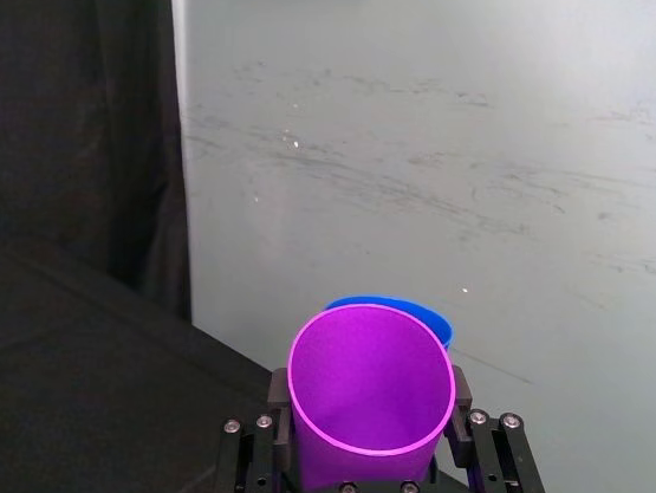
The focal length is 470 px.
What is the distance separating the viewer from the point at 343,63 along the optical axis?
66.3 centimetres

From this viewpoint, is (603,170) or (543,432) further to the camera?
(543,432)

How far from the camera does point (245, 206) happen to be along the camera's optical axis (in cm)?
86.5

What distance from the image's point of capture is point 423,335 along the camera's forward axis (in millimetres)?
158

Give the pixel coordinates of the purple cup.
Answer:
(368,395)

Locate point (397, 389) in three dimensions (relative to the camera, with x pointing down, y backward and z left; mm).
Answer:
(52, -171, -25)

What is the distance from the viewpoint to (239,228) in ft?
2.915

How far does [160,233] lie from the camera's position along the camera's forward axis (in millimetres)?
952

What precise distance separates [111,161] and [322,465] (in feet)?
2.686

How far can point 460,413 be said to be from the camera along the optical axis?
0.148 meters

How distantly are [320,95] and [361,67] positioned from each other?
0.082 m

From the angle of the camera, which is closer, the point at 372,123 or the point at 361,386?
the point at 361,386

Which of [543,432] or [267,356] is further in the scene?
[267,356]

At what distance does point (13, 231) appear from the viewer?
739mm

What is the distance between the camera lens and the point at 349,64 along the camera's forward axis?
656 millimetres

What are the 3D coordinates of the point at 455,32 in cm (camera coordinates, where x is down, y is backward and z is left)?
(-25.8, -55.1, -15.4)

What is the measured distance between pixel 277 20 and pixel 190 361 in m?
0.536

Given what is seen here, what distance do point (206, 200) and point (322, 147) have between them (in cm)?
32.7
